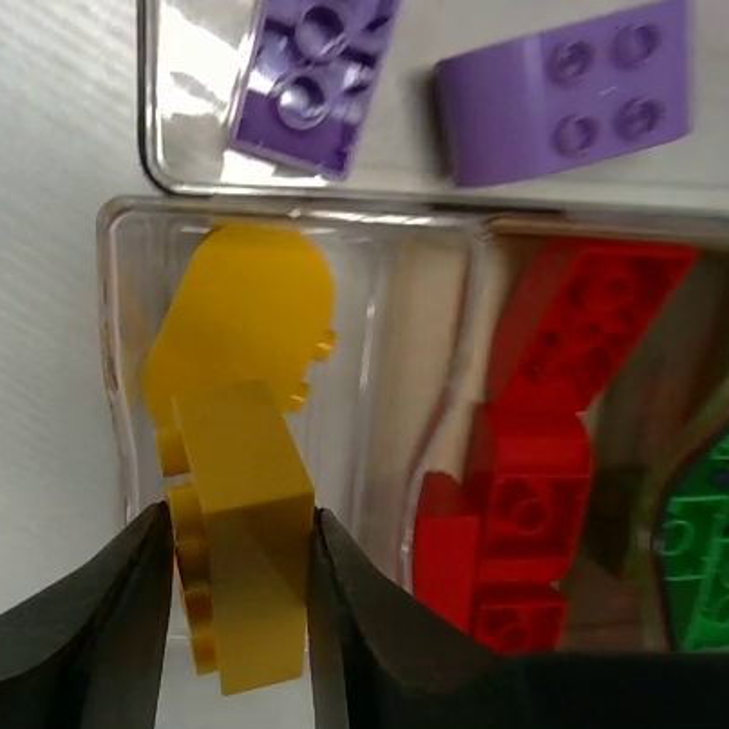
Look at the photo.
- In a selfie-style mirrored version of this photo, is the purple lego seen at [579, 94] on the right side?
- no
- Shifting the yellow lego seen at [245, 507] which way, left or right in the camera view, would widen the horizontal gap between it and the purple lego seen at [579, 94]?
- left
